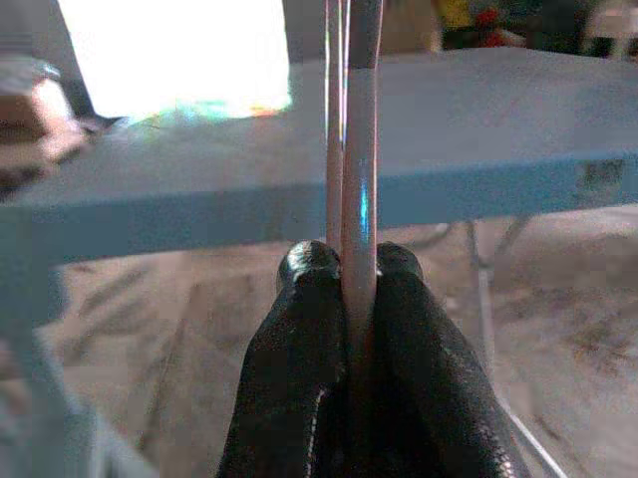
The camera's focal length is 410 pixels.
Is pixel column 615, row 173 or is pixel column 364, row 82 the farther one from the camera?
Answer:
Pixel column 615, row 173.
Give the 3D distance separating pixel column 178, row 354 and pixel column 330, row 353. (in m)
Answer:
Approx. 1.185 meters.
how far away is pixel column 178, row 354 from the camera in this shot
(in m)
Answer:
Approx. 1.131 meters.
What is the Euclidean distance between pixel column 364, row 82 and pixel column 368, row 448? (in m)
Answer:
Approx. 0.066 meters.
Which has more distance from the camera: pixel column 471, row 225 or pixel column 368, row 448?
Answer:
Pixel column 471, row 225.
